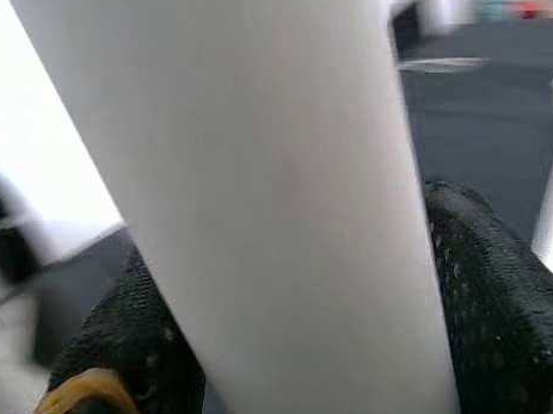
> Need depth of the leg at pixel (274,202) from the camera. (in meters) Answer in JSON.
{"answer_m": 0.053}
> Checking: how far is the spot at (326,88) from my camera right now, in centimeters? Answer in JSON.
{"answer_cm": 5.5}
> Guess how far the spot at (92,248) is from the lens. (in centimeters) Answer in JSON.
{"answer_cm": 53.7}
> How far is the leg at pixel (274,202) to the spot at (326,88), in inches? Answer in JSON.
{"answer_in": 0.6}
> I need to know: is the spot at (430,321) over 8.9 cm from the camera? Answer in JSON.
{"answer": false}
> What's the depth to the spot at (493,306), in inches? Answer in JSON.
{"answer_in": 2.4}
